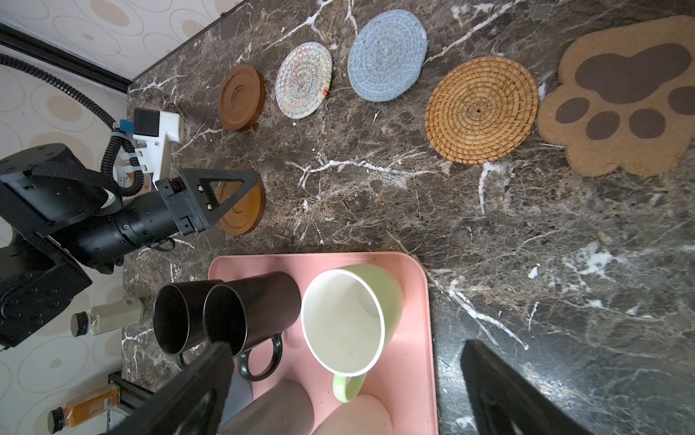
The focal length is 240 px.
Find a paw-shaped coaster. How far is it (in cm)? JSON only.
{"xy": [619, 114], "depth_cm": 20.7}
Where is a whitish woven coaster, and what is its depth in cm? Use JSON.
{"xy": [302, 83], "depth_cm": 36.7}
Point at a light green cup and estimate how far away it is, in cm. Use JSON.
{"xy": [336, 337], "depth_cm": 23.6}
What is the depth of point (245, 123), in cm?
41.6
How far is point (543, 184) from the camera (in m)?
0.23
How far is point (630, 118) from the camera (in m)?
0.20
